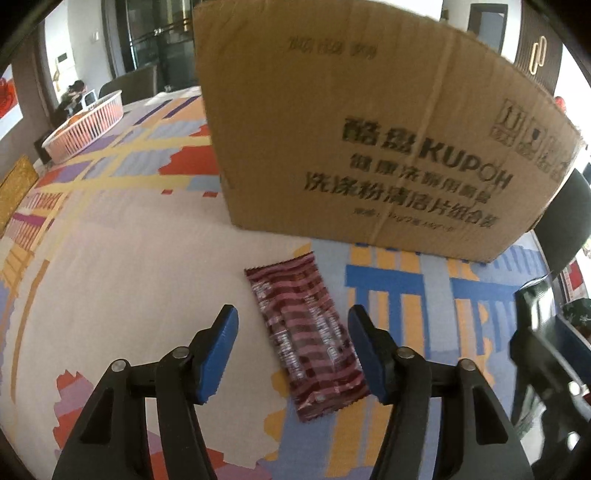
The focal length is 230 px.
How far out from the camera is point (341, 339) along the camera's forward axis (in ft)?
0.39

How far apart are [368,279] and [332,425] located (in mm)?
96

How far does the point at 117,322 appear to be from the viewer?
122mm

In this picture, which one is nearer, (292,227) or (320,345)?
(320,345)

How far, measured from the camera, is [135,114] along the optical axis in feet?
1.24

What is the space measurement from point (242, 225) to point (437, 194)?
0.13m

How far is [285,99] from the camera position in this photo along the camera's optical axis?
0.08 meters

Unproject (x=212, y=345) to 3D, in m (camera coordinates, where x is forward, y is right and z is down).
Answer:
(0.079, -0.031, 0.036)

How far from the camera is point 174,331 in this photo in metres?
0.12

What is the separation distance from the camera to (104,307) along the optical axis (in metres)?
0.13

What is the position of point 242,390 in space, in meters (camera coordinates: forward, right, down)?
(0.106, -0.028, 0.077)

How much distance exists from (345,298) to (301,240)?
52mm

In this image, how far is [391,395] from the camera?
0.06 metres

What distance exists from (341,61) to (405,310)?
0.472 feet

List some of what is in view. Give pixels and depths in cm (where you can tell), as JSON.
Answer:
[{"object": "red striped snack packet", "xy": [304, 339], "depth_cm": 11.6}, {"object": "pink slatted basket", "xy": [86, 127]}, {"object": "patterned tablecloth", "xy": [110, 258], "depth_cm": 15.1}]

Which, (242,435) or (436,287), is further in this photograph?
(436,287)

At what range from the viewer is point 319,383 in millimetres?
103

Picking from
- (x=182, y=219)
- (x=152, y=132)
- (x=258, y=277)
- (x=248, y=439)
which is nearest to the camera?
(x=248, y=439)
